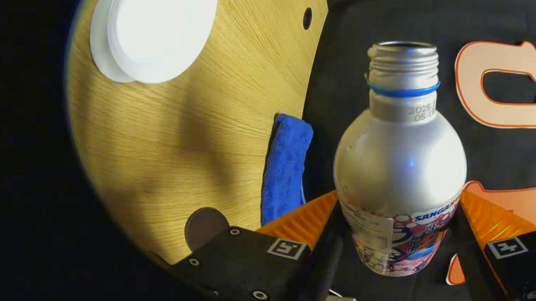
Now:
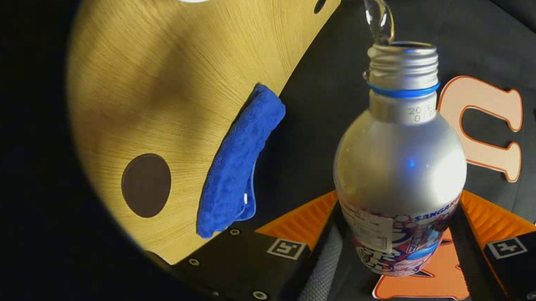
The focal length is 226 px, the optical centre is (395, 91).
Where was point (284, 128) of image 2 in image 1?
[317, 144]
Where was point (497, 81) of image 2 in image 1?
[506, 38]
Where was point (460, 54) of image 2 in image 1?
[462, 22]
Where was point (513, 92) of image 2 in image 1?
[526, 44]
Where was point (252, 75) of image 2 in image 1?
[267, 108]
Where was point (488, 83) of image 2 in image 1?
[499, 42]
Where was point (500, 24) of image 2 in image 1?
out of view
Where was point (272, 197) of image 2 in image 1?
hidden
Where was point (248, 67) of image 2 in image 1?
[260, 103]
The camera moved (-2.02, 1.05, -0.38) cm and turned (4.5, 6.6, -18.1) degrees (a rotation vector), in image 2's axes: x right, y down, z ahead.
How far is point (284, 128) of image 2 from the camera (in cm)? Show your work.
Same point in image 1: (317, 144)
Lens distortion: too large to triangulate
Estimated depth ~ 43.6 cm
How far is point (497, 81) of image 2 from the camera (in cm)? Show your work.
Same point in image 1: (506, 38)
Lens distortion: too large to triangulate
Estimated depth ~ 66.3 cm
